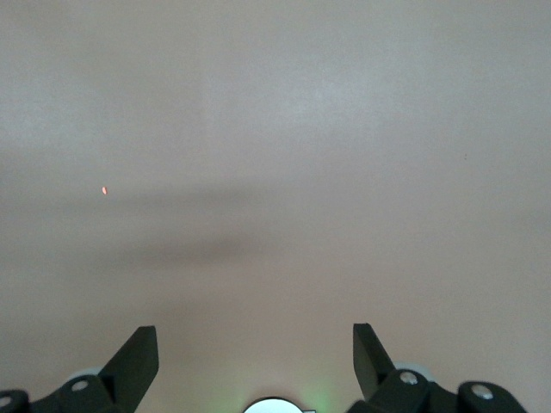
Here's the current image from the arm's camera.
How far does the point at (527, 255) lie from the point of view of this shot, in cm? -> 65.2 cm.
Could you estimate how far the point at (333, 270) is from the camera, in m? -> 0.655 m.
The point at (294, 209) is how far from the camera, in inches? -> 24.8 in.
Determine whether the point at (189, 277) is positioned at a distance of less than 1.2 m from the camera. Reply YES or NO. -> YES.
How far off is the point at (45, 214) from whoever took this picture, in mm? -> 626 mm.
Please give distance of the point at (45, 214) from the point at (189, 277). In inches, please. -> 11.7 in.
